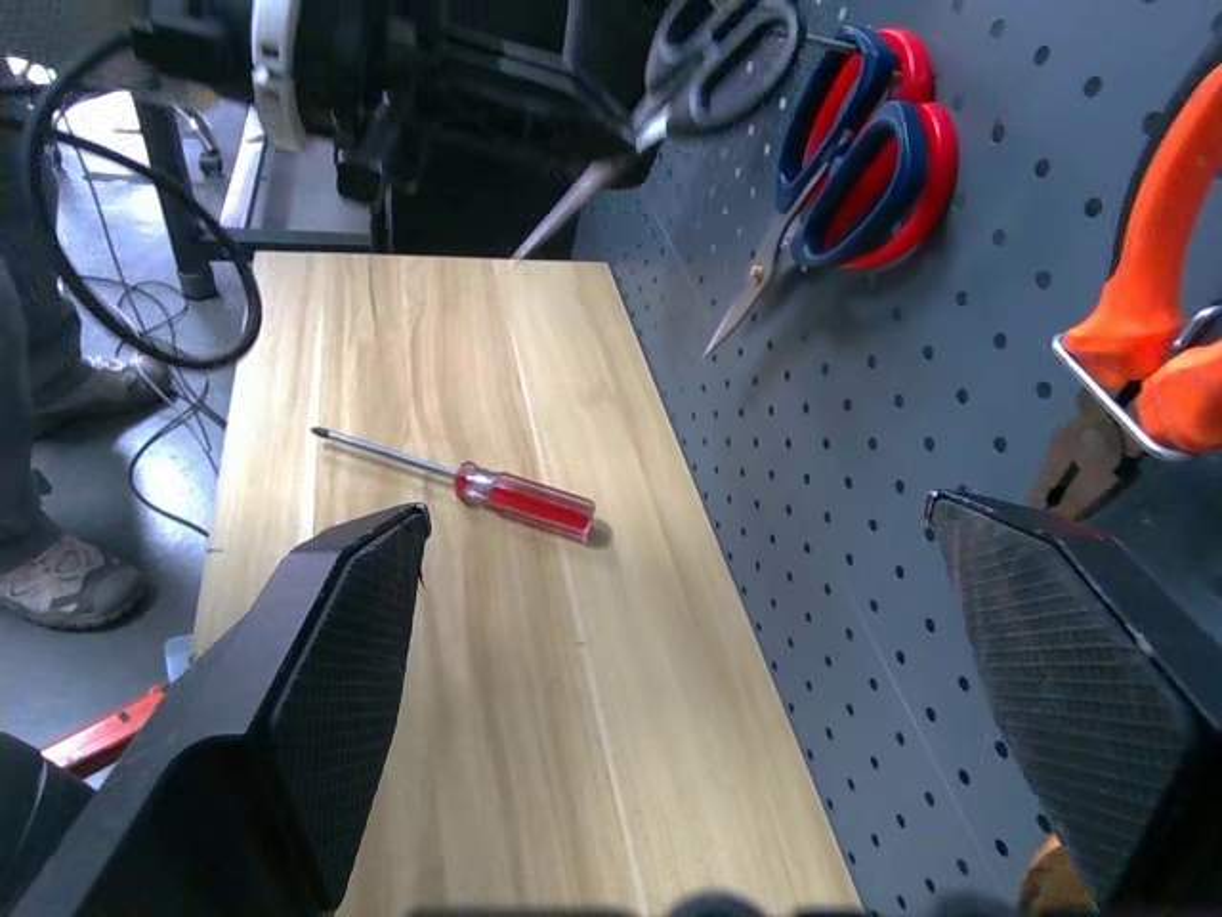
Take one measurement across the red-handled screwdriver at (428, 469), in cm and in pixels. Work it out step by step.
Real size ≈ 17.7 cm
Edge pixels: (314, 433), (591, 522)
Apparent size = √((591 - 314)² + (522 - 433)²) = 291 px
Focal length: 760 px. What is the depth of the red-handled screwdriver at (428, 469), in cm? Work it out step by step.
Depth = focal length × real size / apparent size = 760 × 17.7 / 291 = 46.2 cm
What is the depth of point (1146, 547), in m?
0.195
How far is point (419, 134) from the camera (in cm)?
25.5
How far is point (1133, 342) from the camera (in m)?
0.163
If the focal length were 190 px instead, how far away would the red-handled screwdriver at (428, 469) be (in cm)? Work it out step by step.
Depth = focal length × real size / apparent size = 190 × 17.7 / 291 = 11.6 cm
